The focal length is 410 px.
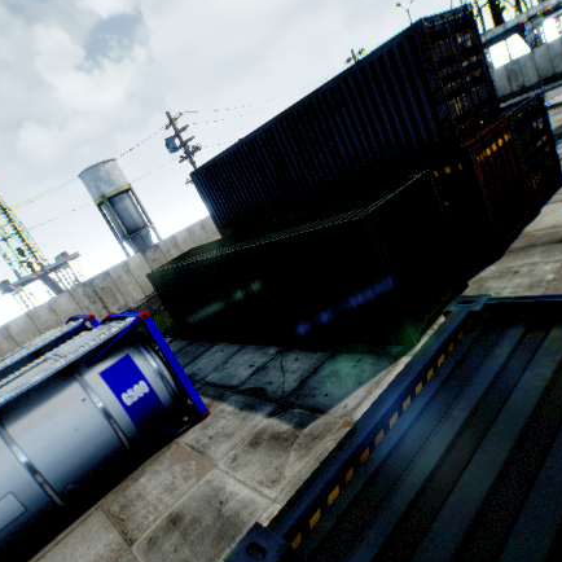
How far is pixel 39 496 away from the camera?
7833 mm

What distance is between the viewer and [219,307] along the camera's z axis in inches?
570

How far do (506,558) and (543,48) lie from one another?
49345 mm

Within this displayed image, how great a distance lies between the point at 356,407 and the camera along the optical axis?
305 inches

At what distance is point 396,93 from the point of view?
10943 mm

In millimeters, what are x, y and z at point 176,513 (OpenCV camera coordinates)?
(-1879, 4206, 7203)

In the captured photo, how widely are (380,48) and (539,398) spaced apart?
10.6 m

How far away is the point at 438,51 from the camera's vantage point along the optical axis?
1017cm

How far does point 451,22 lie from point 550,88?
3501 centimetres

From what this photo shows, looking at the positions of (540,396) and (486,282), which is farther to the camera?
(486,282)

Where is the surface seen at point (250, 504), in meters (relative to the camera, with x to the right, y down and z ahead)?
(-0.50, 3.69, 6.60)

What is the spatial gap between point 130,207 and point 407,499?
46.2m

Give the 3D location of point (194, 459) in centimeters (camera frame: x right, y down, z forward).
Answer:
(-183, 380, 856)

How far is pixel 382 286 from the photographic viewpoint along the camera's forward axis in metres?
8.59

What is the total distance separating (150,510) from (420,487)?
23.8ft

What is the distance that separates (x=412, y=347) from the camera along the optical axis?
28.9 ft

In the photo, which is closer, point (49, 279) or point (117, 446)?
point (117, 446)

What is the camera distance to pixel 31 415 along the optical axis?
26.4ft

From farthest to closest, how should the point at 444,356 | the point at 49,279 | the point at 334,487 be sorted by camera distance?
the point at 49,279, the point at 444,356, the point at 334,487

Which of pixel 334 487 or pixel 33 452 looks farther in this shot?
pixel 33 452

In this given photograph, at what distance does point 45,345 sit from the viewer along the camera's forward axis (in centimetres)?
1318

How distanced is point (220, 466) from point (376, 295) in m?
4.75

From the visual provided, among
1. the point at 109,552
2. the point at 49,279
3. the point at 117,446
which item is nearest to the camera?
the point at 109,552
